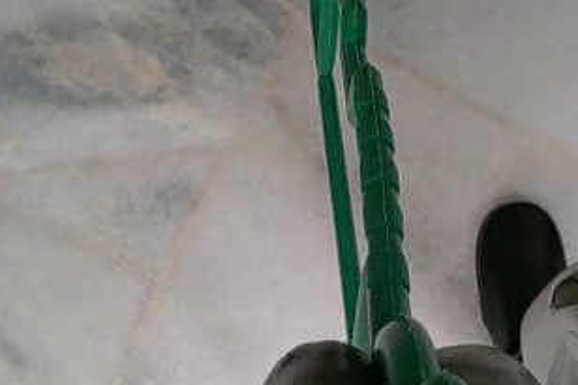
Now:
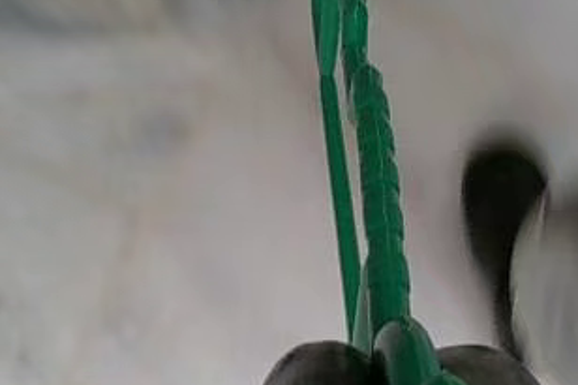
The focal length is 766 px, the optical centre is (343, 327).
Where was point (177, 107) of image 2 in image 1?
[187, 176]
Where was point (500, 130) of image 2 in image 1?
[511, 198]
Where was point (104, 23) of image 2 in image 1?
[113, 94]
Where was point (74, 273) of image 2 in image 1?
[94, 333]
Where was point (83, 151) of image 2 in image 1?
[98, 218]
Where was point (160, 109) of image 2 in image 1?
[171, 178]
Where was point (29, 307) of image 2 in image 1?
[53, 364]
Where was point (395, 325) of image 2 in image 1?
on the gripper
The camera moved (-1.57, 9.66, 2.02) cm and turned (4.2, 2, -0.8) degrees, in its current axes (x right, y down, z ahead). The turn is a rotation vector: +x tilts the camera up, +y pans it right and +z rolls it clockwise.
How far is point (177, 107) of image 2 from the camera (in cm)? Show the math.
Same point in image 1: (187, 176)
Lens distortion: small
Corrected for the turn = (187, 176) rotated by (-4.2, -2, 0.8) degrees = (163, 230)
Shift in y = 230 − 107 = 123 px
Pixels from centre = 230 − 327 = -97 px
Depth = (focal length × move down − pixels from centre × move ahead) / shift = (766 × 9.66 − (-97) × 2.02) / 123 = (7399.56 − (-195.94)) / 123 = 7595.5 / 123 = 61.8 cm
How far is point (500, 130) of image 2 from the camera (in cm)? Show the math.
Same point in image 1: (511, 198)
Lens distortion: small
Corrected for the turn = (511, 198) rotated by (-4.2, -2, 0.8) degrees = (483, 258)
Shift in y = 258 − 130 = 128 px
Pixels from centre = 258 − 327 = -69 px
Depth = (focal length × move down − pixels from centre × move ahead) / shift = (766 × 9.66 − (-69) × 2.02) / 128 = (7399.56 − (-139.38)) / 128 = 7538.94 / 128 = 58.9 cm
